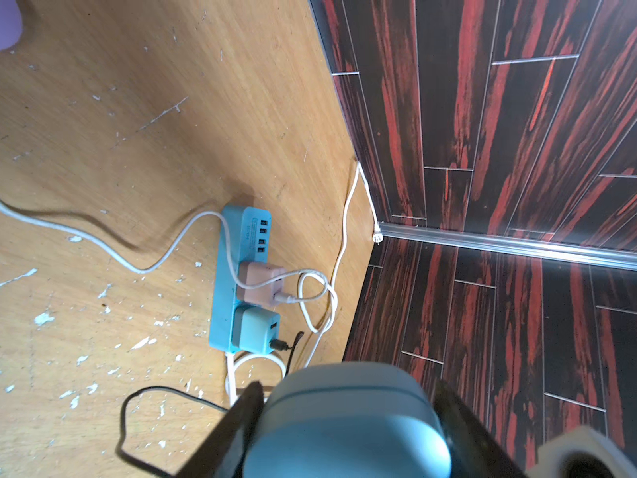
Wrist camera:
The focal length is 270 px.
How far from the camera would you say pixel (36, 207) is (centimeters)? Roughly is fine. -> I'd say 19cm.
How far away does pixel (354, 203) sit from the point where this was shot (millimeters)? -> The camera is 678mm from pixel (354, 203).
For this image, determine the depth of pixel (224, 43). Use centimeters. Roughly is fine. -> Looks like 29cm.
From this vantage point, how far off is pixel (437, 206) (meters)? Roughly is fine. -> Around 0.74m.
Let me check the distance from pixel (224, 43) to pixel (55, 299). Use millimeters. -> Around 261mm, point to point.
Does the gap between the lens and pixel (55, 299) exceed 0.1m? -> yes
